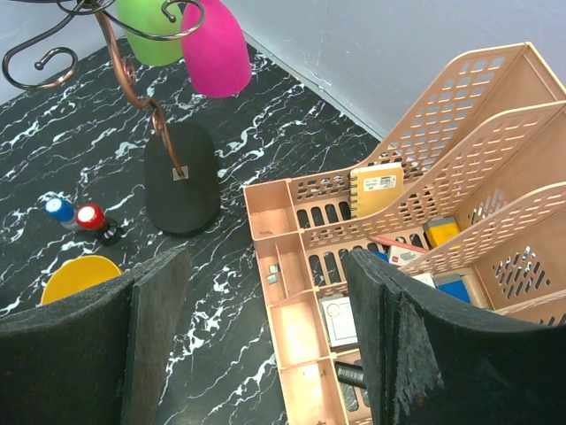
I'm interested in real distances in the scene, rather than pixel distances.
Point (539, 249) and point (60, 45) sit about 90.6 cm from each other.
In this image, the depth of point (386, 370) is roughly 9.9 cm.
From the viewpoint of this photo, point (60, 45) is 71.2 cm away.
